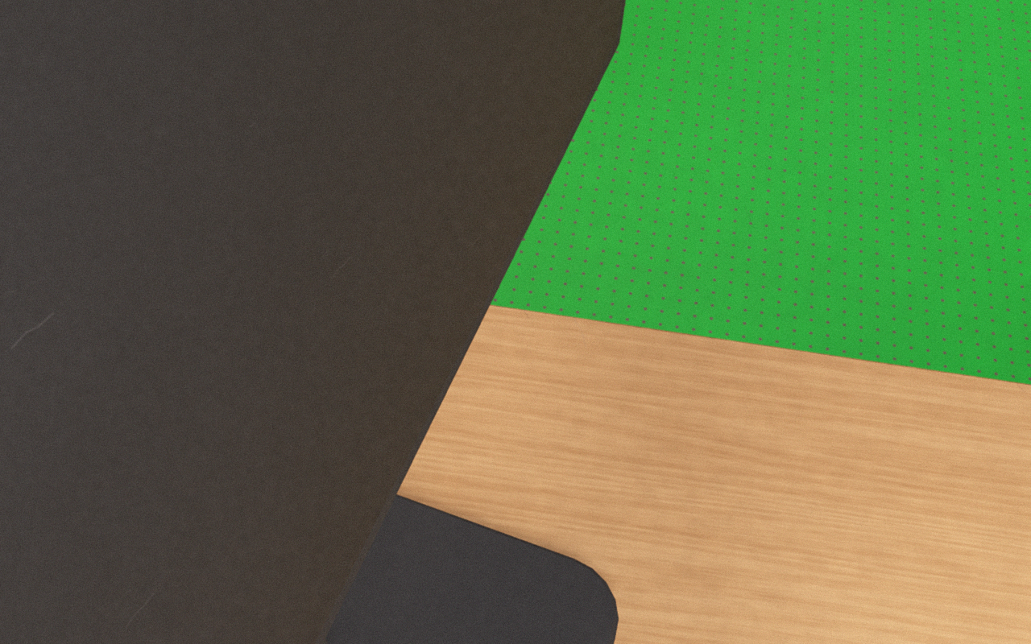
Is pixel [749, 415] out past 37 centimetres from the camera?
yep

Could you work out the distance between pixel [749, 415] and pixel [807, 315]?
97.1 centimetres

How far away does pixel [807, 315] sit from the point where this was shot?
155.3 centimetres

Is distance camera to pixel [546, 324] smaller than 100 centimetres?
yep

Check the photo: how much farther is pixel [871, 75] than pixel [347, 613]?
125.2 centimetres

